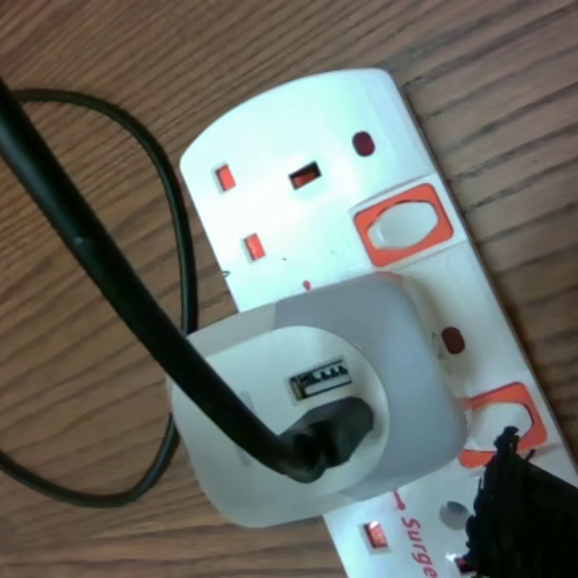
how far up or down should you move the gripper, in its own frame, to line up on the white adapter @ (334, 344)? Tell me briefly.
Answer: 16 mm up in the tool frame.
Which way to the power strip @ (326, 209) from the tool tip, left or right? Tell me briefly.
Answer: From what I can see, right.
How far is the white adapter @ (334, 344) laterally from where the fingertips are? Tell me briefly.
Answer: 21 mm right, roughly.
wrist view, how much up or down to line the jaws with the power strip @ (326, 209)? Answer in a sentence.
Answer: Go 32 mm up.
From the camera, how far is the white adapter @ (334, 344)? Answer in a sentence.
Answer: I'd say 107 mm.
